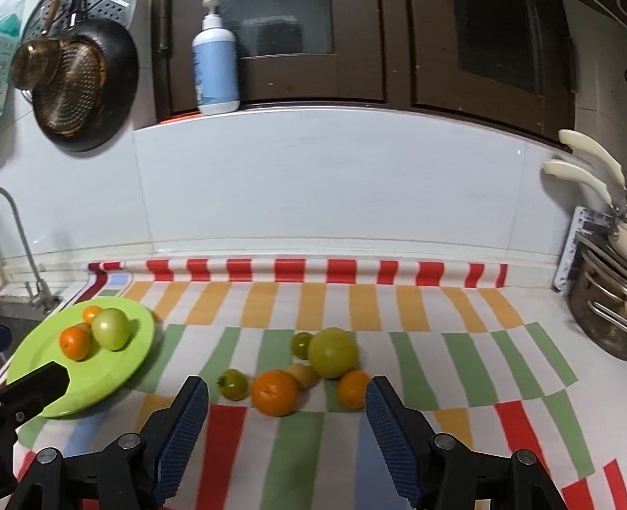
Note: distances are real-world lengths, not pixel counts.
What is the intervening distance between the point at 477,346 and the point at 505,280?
18.4 cm

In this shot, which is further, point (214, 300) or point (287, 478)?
point (214, 300)

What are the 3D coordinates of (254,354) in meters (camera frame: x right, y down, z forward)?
(-0.063, 0.105, 0.308)

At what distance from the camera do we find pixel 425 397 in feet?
0.83

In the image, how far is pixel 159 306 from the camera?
1.266 feet

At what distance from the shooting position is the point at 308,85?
0.41m

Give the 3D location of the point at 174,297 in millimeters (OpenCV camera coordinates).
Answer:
(-202, 58, 409)

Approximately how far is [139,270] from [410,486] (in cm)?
49.6

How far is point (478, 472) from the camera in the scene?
0.06 metres

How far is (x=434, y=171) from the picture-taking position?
396 mm

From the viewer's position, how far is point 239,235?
0.44 meters

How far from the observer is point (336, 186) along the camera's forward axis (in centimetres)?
41.1

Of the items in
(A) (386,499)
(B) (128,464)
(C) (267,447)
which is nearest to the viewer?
(B) (128,464)

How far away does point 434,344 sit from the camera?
1.064ft

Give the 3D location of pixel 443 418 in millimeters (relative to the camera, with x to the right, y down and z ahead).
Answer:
(123, 143, 230)

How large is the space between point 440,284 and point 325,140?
0.877 ft

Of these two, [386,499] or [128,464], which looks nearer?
[128,464]

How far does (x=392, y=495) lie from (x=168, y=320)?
330 mm

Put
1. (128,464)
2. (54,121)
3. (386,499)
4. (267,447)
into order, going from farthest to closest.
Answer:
(54,121)
(267,447)
(386,499)
(128,464)

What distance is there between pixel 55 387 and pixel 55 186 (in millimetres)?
500

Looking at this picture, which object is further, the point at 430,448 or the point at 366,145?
the point at 366,145

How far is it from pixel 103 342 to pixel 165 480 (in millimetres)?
301

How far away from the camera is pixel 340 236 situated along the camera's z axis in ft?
1.45
